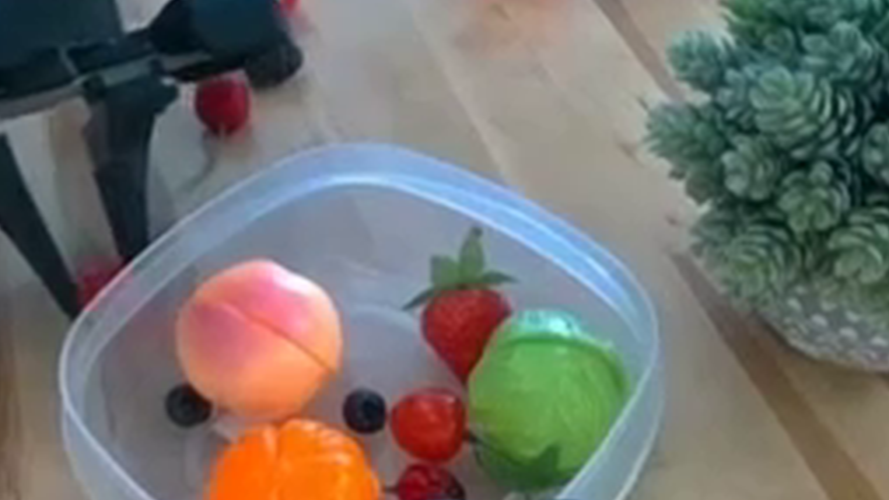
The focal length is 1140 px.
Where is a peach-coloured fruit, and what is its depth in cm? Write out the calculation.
Position in the image: (257, 323)
Opposite edges: (210, 400), (306, 280)
Size in pixels = √((306 − 210)² + (400 − 280)²) = 154 px
Physical size ≈ 5.4 cm
Distance from the camera = focal length × physical size / size in pixels = 1140 × 5.4 / 154 = 40.0 cm
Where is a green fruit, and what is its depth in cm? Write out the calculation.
Position in the image: (551, 382)
Opposite edges: (486, 466), (590, 333)
Size in pixels = √((590 − 486)² + (466 − 333)²) = 169 px
Physical size ≈ 5.7 cm
Distance from the camera = focal length × physical size / size in pixels = 1140 × 5.7 / 169 = 38.4 cm
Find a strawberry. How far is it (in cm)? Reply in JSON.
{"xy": [460, 302], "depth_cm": 41.9}
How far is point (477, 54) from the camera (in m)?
0.577
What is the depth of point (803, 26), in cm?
36.7
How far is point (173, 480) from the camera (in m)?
0.398
